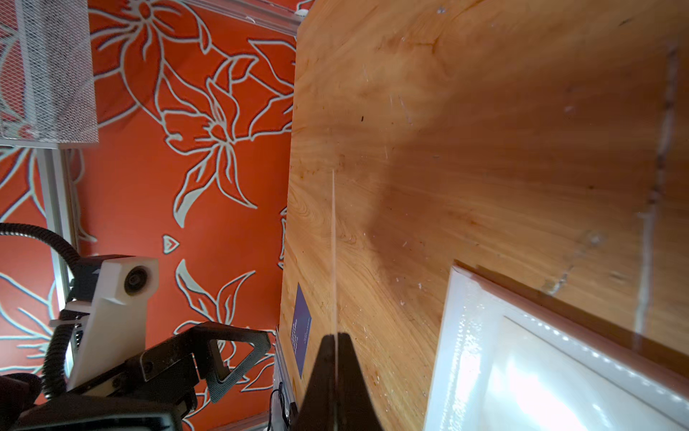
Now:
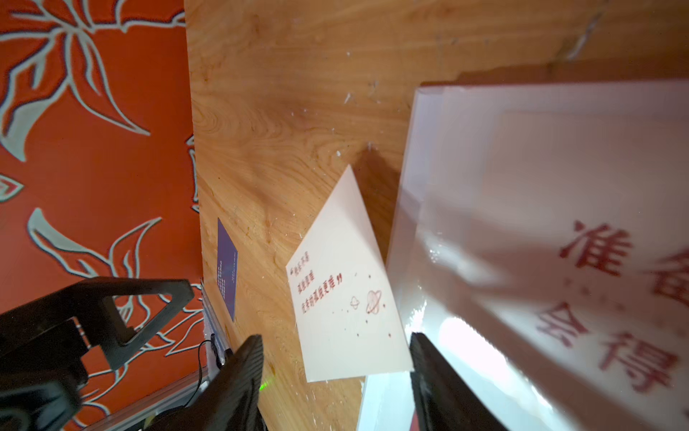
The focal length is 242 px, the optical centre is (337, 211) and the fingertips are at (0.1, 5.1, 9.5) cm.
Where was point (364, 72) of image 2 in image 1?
[416, 232]
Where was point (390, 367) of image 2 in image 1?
out of view
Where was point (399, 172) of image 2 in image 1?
[440, 319]
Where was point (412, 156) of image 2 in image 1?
[448, 313]
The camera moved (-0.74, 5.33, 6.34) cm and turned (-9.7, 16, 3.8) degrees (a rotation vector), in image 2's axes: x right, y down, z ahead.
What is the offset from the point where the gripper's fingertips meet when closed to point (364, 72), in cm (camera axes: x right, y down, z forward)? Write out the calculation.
Match in image 1: (416, 232)
Lens distortion: small, but non-square pixels can throw off triangulation
Depth by eye ≈ 14.0 cm
Right of the camera ≈ 1.5 cm
Down from the camera ≈ -7.5 cm
Offset = (right, down, depth) - fingertips = (1.5, -7.5, 14.0) - (0.1, 5.1, 9.5) = (1.4, -12.6, 4.5) cm
Between the fingers? no
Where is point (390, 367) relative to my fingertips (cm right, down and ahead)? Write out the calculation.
Match in image 1: out of view, so can't triangulate
Depth by eye ≈ 10.5 cm
Right of the camera ≈ 2.3 cm
Down from the camera ≈ 6.3 cm
Offset = (right, down, depth) - fingertips = (2.3, 6.3, 10.5) - (0.1, 5.1, 9.5) = (2.2, 1.2, 1.0) cm
Between the fingers? maybe
